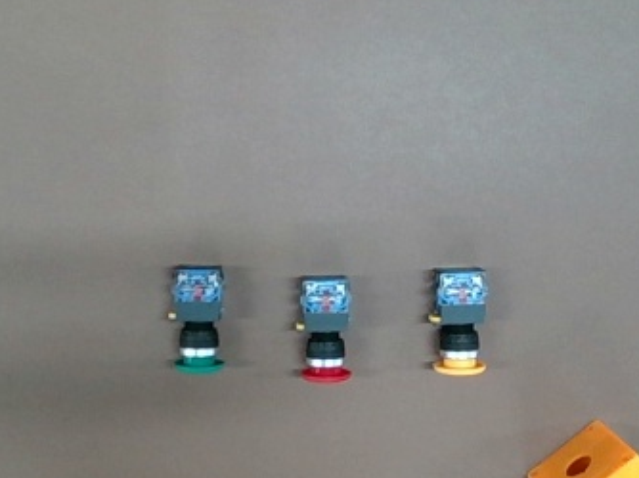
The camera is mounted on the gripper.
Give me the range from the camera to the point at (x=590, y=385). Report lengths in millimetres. 576mm.
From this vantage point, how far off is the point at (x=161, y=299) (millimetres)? 560mm.
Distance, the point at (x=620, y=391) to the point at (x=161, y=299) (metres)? 0.365m.
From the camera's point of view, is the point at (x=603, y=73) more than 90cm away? Nope.
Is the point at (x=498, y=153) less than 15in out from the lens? Nope.
